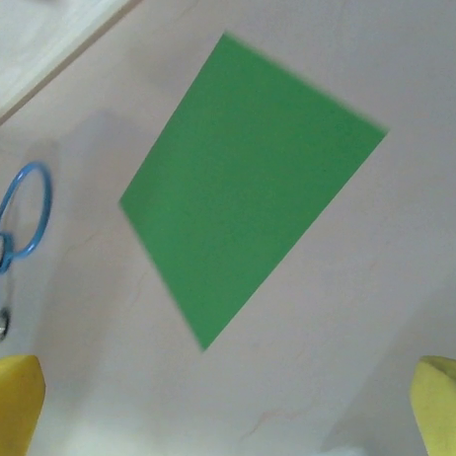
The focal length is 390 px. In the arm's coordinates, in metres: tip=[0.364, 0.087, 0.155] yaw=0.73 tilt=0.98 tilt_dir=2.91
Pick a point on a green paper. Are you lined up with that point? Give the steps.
Green paper: at (256, 150)
Spot straight below the gripper: (408, 362)
Offset right in the picture ≈ -0.090 m
Offset up in the picture ≈ 0.152 m
Picture right, in the arm's axes = (cos(yaw), sin(yaw)) = (cos(0.73), sin(0.73)) = (0.745, 0.667)
Picture up, in the arm's axes = (-sin(yaw), cos(yaw)) = (-0.667, 0.745)
Move = offset right * picture right + offset up * picture up = -0.090 * (0.745, 0.667) + 0.152 * (-0.667, 0.745) = (-0.168, 0.053) m
Target = tip + move = (0.364, 0.087) + (-0.168, 0.053) = (0.196, 0.140) m
Length of the move = sqrt((-0.168)^2 + 0.053^2) = 0.176 m
Lined up (within 0.02 m)? 0.176 >= 0.02, so no
